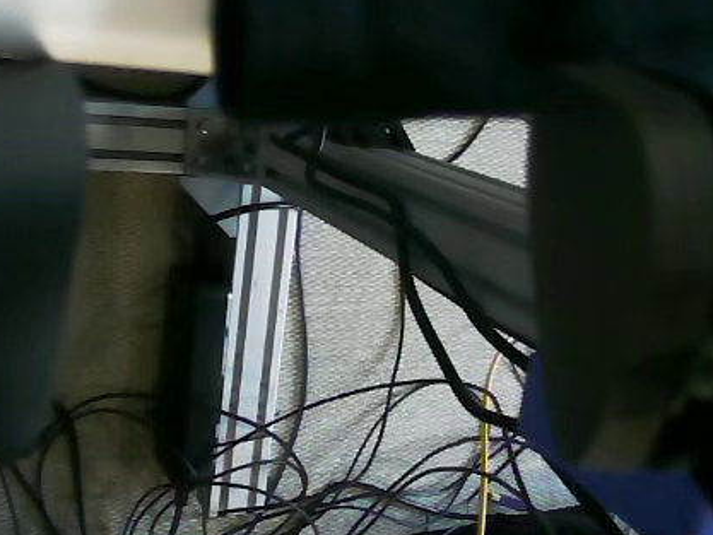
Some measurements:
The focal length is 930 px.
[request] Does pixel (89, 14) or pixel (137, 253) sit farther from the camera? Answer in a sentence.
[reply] That would be pixel (137, 253).
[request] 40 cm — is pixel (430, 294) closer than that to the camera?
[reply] No.
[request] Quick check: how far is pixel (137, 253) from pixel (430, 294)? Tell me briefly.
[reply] Close to 32.8 cm.
